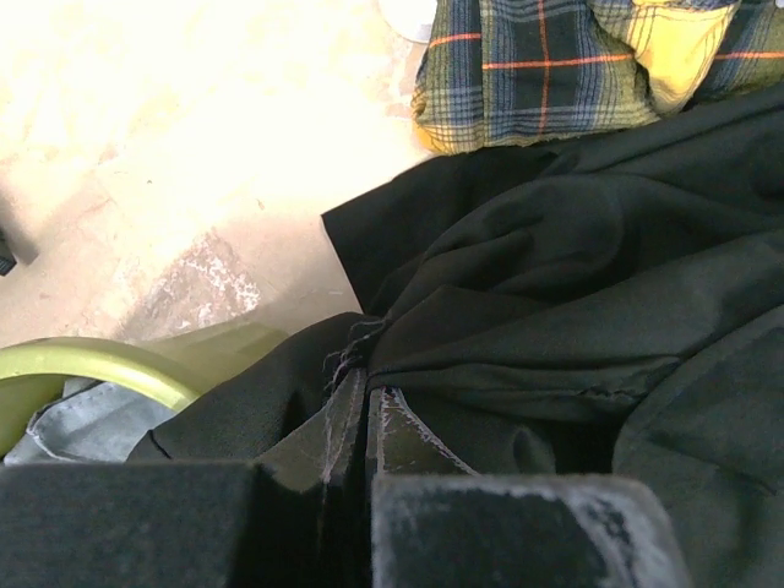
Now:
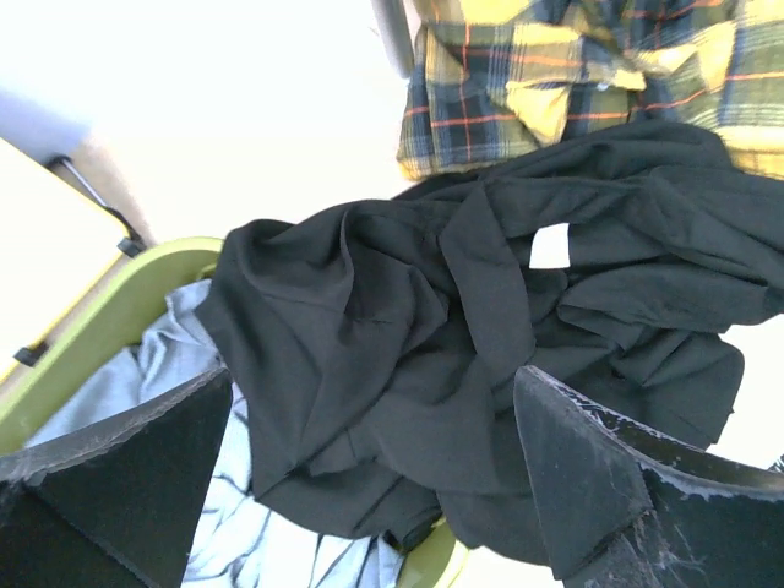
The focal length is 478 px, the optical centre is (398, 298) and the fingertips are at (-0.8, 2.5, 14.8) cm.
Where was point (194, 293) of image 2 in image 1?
[77, 407]
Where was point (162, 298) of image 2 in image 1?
[21, 428]
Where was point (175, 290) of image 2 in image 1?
[42, 414]
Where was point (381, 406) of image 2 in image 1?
out of view
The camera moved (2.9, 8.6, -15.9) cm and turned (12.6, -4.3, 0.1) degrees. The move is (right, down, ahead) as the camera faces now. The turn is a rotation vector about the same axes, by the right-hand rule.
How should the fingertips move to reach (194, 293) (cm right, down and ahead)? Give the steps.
Same point in image 1: (77, 407)
Lens distortion: small
With the camera's turn undone = (77, 407) rotated by (-12.6, 4.3, -0.1) degrees = (105, 518)
Parallax in y = 518 − 293 = 225 px
Pixels from centre = 518 − 298 = 220 px
Depth = (focal length × move down − pixels from centre × move ahead) ÷ parallax = (478 × 8.6 − 220 × (-15.9)) ÷ 225 = (4110.8 − (-3498)) ÷ 225 = 7608.8 ÷ 225 = 33.8 cm
Right of the camera = (x − centre x) × depth ÷ focal length = (194 − 398) × 33.8 ÷ 478 = -14.4 cm
Down from the camera = (y − centre y) × depth ÷ focal length = (293 − 298) × 33.8 ÷ 478 = -0.4 cm
Offset = (right, down, depth) − fingertips = (-14.4, -0.4, 33.8) − (-0.8, 2.5, 14.8) = (-13.6, -2.9, 19.0) cm
Between the fingers? no
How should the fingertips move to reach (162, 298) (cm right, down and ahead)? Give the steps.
Same point in image 1: (21, 428)
Lens distortion: small
With the camera's turn undone = (21, 428) rotated by (-12.6, 4.3, -0.1) degrees = (47, 539)
Parallax in y = 539 − 298 = 241 px
Pixels from centre = 539 − 298 = 241 px
Depth = (focal length × move down − pixels from centre × move ahead) ÷ parallax = (478 × 8.6 − 241 × (-15.9)) ÷ 241 = (4110.8 − (-3831.9)) ÷ 241 = 7942.7 ÷ 241 = 33.0 cm
Right of the camera ≈ -16.4 cm
Down from the camera ≈ 0.0 cm
Offset = (right, down, depth) − fingertips = (-16.4, 0.0, 33.0) − (-0.8, 2.5, 14.8) = (-15.6, -2.5, 18.2) cm
Between the fingers? no
